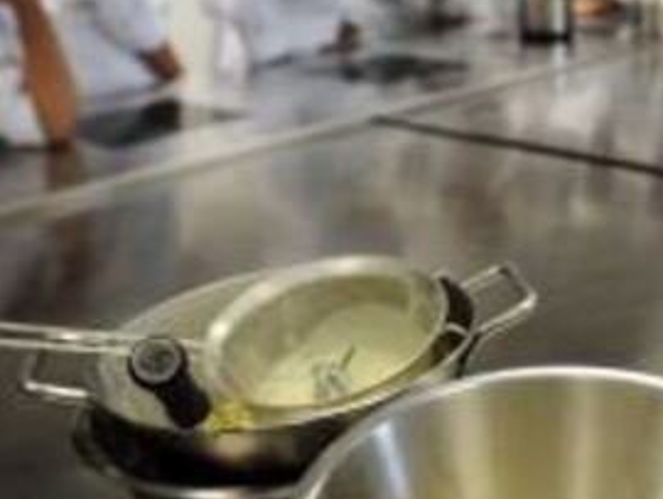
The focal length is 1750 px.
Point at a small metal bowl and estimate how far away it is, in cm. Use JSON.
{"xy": [276, 431], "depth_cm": 100.4}
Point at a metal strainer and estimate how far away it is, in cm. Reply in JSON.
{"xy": [325, 333], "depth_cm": 123.7}
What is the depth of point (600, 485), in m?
1.038
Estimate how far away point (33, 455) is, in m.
1.325
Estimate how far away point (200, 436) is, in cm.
101.3
